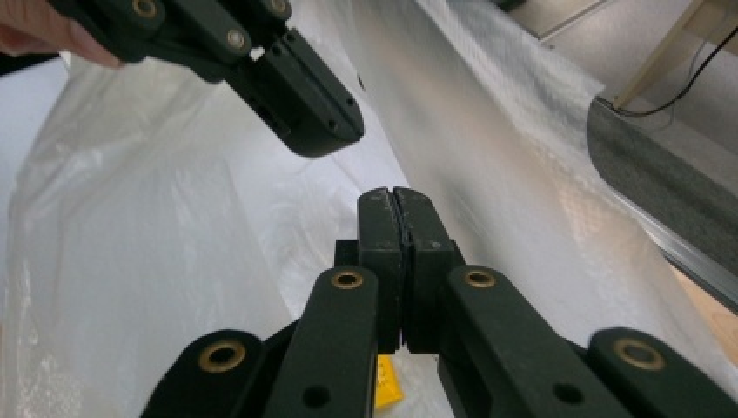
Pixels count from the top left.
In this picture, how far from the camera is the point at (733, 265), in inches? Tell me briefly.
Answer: The depth of the point at (733, 265) is 43.3 inches.
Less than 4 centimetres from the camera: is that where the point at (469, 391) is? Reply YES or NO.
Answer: NO
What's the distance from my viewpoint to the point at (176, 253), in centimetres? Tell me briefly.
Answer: Along the camera's viewing axis, the point at (176, 253) is 37.6 centimetres out.
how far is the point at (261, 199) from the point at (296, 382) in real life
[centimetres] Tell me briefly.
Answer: Straight-line distance, the point at (296, 382) to the point at (261, 199): 37.8 centimetres.
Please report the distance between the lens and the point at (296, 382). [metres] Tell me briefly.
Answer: Measured from the camera, the point at (296, 382) is 0.050 metres away.
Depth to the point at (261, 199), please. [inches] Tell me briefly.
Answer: From where the picture was taken, the point at (261, 199) is about 16.2 inches away.
